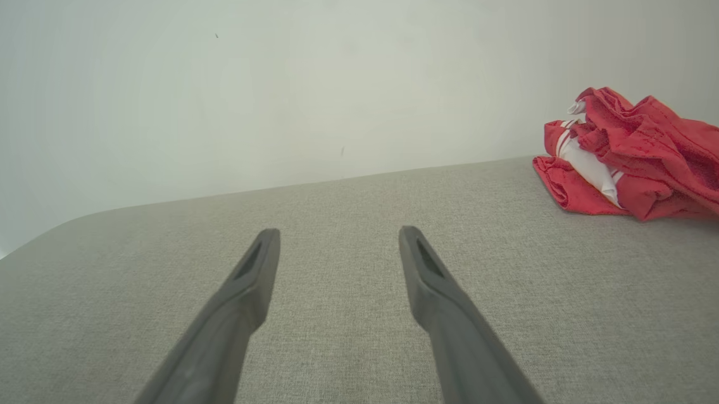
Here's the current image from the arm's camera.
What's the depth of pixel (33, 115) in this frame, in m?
0.664 m.
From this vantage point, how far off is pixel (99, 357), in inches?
8.3 in.
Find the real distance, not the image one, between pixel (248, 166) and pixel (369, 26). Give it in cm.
36.3 cm.
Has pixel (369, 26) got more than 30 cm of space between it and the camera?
Yes.
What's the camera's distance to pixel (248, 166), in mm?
680 mm.
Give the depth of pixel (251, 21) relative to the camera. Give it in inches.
22.4 in.
